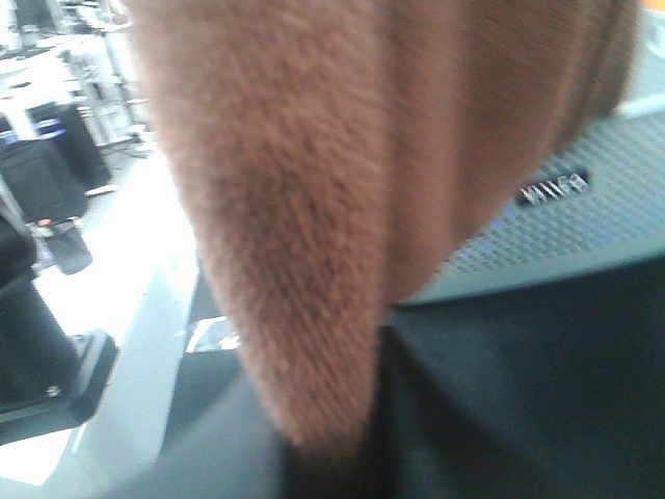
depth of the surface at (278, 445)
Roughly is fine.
3 in

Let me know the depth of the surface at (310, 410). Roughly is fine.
3 in

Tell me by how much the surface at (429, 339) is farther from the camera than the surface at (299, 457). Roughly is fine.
14 in

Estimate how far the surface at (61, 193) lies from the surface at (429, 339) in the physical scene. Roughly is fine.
156 in

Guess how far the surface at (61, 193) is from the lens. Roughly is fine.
150 in

